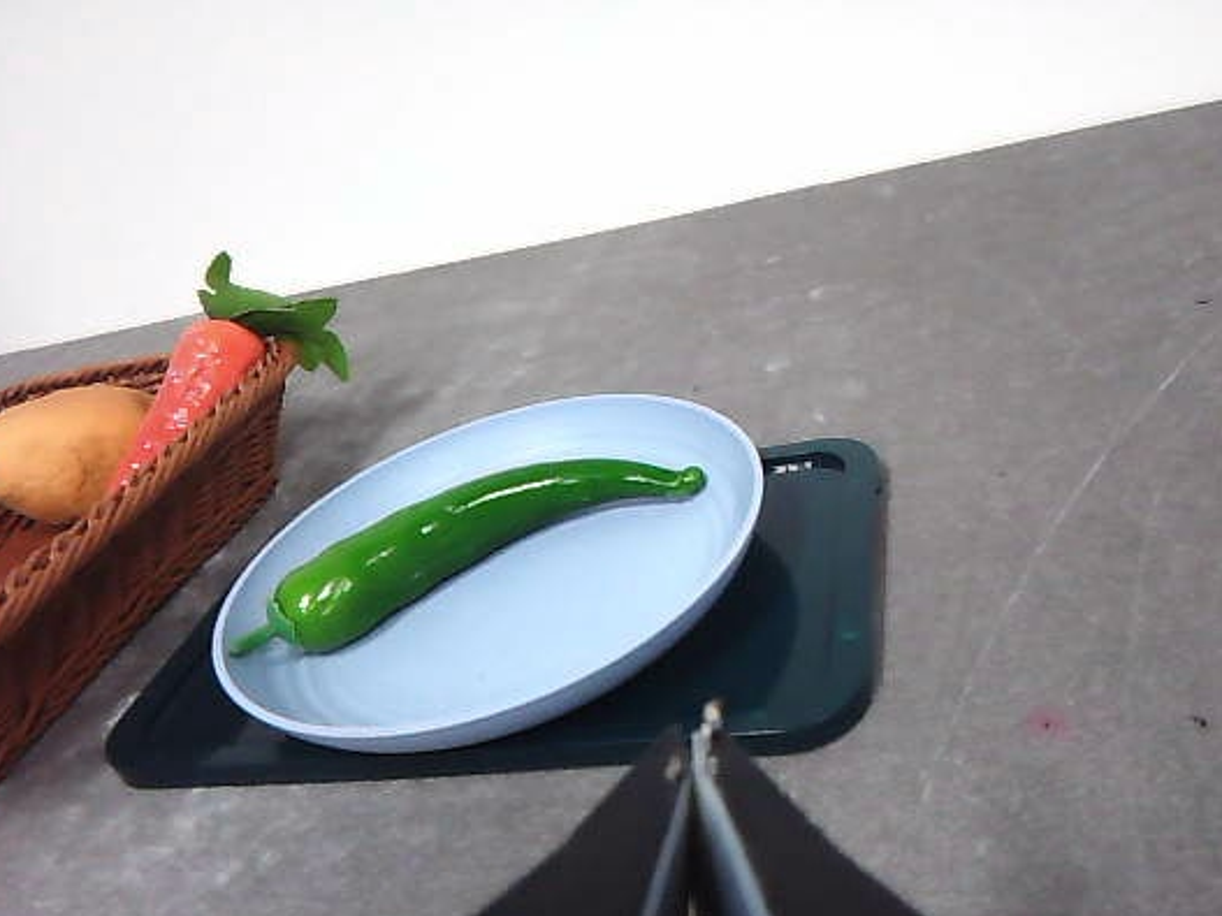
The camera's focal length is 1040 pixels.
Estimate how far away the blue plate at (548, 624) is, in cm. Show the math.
Physical span ≈ 18.7 cm
Edge pixels: (223, 685), (761, 470)
Span in pixels = √((761 − 223)² + (685 − 470)²) = 579 px
Depth = focal length × physical span ÷ span in pixels = 1040 × 18.7 ÷ 579 = 33.6 cm
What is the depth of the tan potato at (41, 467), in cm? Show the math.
Physical span ≈ 6.2 cm
Edge pixels: (19, 511), (81, 388)
Span in pixels = √((81 − 19)² + (511 − 388)²) = 138 px
Depth = focal length × physical span ÷ span in pixels = 1040 × 6.2 ÷ 138 = 46.7 cm
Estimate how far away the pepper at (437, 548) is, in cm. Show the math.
Physical span ≈ 14.8 cm
Edge pixels: (258, 626), (639, 462)
Span in pixels = √((639 − 258)² + (626 − 462)²) = 415 px
Depth = focal length × physical span ÷ span in pixels = 1040 × 14.8 ÷ 415 = 37.1 cm
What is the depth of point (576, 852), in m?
0.095
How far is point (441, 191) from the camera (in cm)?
73.7
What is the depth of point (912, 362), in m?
0.461
